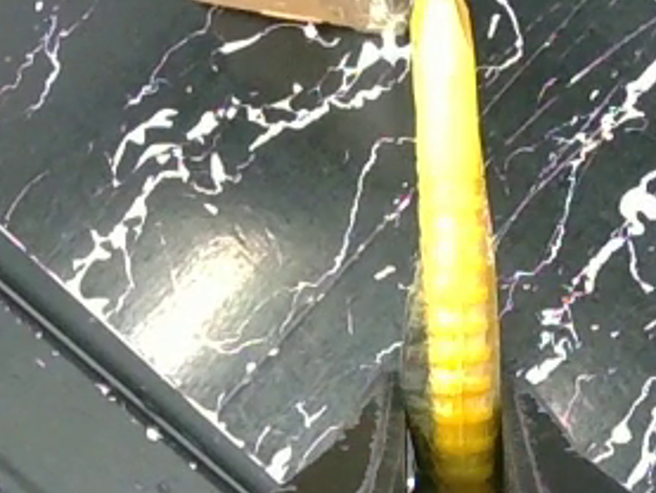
[INFO] point <178, 98> depth value: 40.9 centimetres
[INFO] camera-to-yellow utility knife @ <453, 219> distance: 11.9 centimetres
[INFO] viewer distance to point <545, 333>: 36.4 centimetres
[INFO] depth to point <114, 382>: 39.3 centimetres
[INFO] range to point <500, 285>: 37.0 centimetres
[INFO] camera-to-point <34, 423> distance: 39.3 centimetres
